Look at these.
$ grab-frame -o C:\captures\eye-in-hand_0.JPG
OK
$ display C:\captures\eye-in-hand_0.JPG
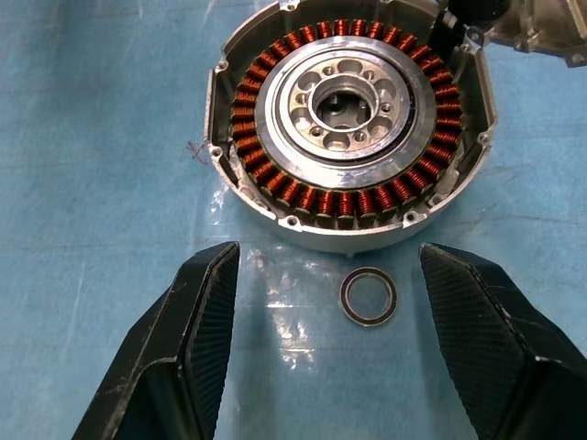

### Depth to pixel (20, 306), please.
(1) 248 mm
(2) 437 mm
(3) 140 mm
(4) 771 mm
3

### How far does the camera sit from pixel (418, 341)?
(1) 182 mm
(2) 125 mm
2

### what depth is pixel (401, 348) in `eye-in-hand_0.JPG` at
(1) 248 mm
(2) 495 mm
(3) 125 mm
3

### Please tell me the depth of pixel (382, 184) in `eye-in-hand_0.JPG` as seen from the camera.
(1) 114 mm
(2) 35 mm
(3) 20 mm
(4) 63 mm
1

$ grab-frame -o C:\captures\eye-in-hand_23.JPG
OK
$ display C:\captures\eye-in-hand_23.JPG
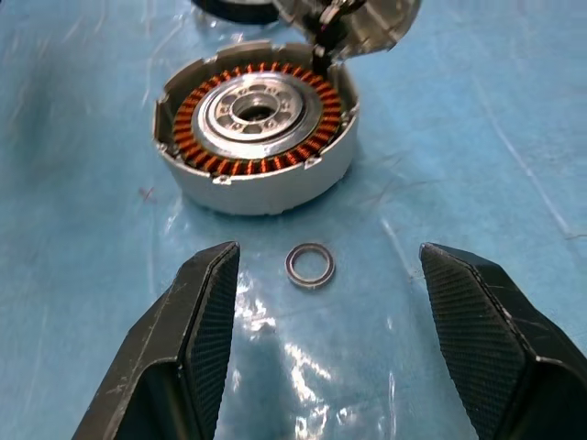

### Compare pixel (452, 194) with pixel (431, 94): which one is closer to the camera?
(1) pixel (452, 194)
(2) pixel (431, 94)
1

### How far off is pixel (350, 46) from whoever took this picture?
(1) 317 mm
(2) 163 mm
2

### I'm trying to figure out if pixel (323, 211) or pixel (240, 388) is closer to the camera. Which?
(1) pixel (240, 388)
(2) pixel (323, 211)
1

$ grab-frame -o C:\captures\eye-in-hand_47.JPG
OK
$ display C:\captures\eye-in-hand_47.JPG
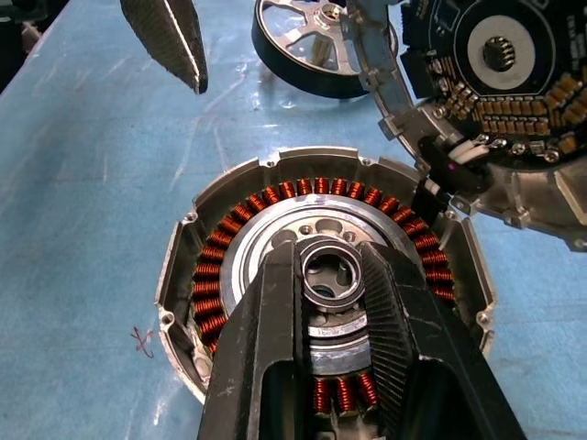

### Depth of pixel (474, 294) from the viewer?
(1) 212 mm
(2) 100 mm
2

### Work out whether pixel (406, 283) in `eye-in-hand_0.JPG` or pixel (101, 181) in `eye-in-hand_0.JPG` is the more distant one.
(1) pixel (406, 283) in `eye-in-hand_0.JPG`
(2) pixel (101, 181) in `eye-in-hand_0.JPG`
2

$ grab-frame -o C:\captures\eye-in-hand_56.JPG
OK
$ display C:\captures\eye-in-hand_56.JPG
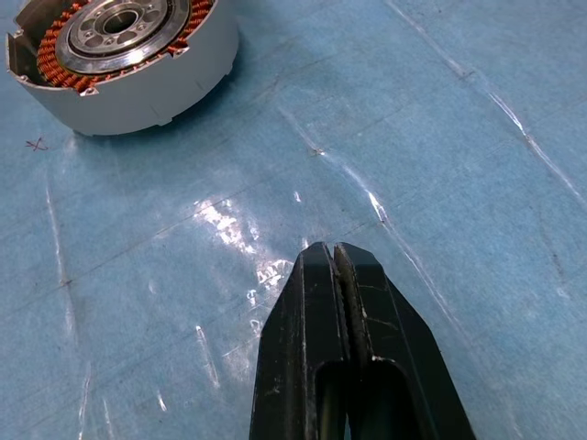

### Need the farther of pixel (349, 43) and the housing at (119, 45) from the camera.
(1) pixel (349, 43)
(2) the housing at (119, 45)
1

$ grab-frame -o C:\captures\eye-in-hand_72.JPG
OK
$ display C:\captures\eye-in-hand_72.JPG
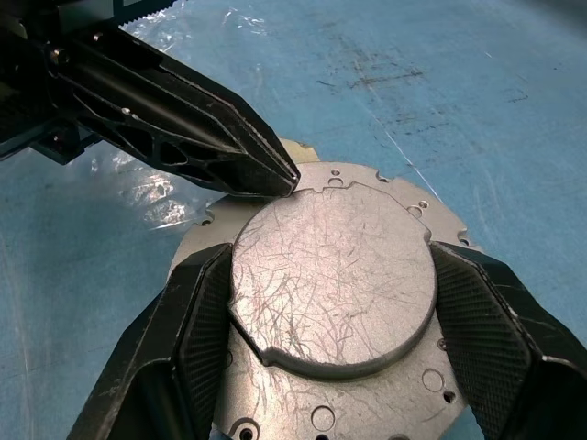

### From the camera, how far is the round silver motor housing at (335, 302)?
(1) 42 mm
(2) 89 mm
2

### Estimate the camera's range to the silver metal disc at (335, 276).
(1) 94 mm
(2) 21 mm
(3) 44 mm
1

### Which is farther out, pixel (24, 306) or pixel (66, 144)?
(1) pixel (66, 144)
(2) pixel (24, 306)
2

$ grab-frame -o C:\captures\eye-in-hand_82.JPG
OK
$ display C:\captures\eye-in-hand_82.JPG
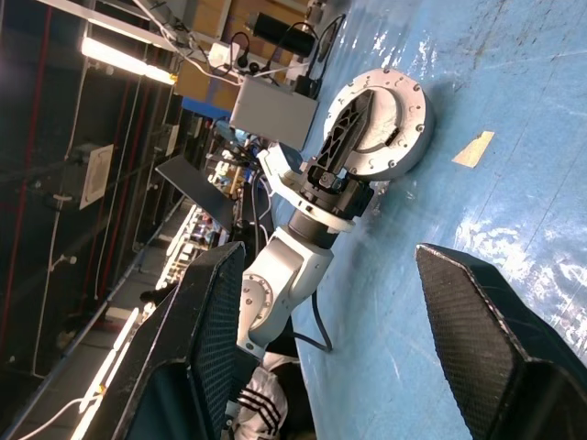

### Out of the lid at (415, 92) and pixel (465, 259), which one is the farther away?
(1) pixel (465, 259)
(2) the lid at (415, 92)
2

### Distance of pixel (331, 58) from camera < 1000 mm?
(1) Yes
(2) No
1

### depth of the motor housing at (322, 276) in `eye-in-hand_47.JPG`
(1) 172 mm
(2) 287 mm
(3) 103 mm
3

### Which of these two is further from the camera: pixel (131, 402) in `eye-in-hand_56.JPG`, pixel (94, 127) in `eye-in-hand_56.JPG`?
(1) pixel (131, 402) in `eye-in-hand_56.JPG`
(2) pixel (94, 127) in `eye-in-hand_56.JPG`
2

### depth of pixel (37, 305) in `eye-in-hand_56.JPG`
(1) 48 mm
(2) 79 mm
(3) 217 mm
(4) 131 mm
4

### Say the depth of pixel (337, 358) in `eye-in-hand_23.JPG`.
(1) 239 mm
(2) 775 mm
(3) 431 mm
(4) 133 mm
4

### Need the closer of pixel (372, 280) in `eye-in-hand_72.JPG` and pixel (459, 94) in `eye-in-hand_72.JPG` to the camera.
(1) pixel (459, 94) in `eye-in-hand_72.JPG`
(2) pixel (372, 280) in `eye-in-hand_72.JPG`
2

